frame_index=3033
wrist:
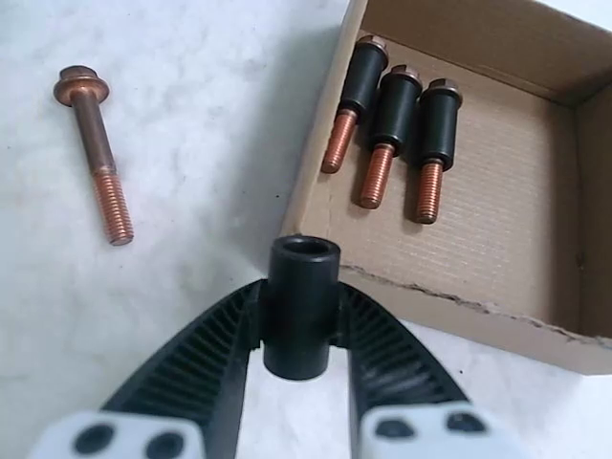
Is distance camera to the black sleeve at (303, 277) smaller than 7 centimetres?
No

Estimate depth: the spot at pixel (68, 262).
16.0 centimetres.

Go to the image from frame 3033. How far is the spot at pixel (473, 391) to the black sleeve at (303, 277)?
It comes to 10.7 centimetres.

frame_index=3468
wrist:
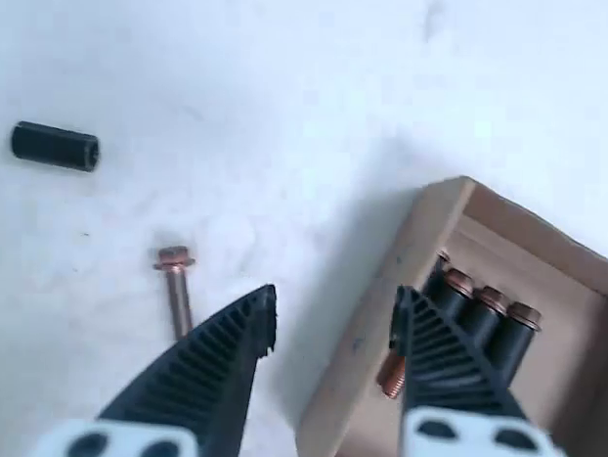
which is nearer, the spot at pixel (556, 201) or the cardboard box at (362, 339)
The cardboard box at (362, 339), it seems.

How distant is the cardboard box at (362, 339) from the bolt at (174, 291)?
roughly 9.2 centimetres

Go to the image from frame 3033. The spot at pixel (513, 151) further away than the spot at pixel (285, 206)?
Yes

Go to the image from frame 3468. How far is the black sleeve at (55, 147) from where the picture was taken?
The depth is 20.4 centimetres.

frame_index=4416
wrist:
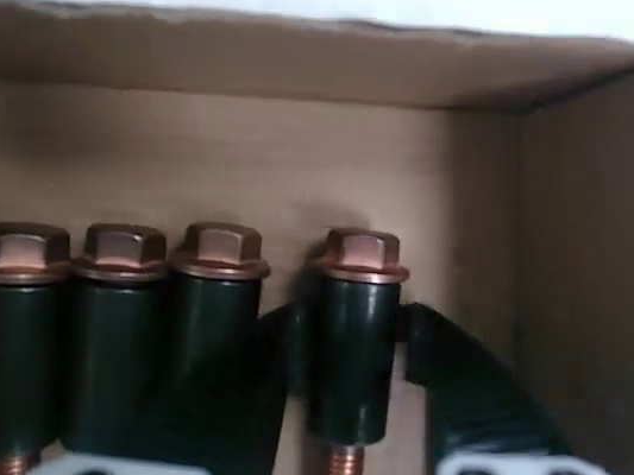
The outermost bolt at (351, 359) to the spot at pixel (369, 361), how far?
Best guess: 0.4 centimetres.

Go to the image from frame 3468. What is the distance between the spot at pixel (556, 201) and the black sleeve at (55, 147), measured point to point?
About 25.6 centimetres.

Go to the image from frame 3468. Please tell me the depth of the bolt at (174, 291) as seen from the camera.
I'd say 21.4 centimetres.

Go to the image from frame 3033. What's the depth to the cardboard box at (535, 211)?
Somewhere near 21.6 centimetres.

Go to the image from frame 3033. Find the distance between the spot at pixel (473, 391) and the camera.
It's roughly 17.7 centimetres from the lens.

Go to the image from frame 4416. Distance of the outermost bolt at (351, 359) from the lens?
10.6 centimetres, roughly.

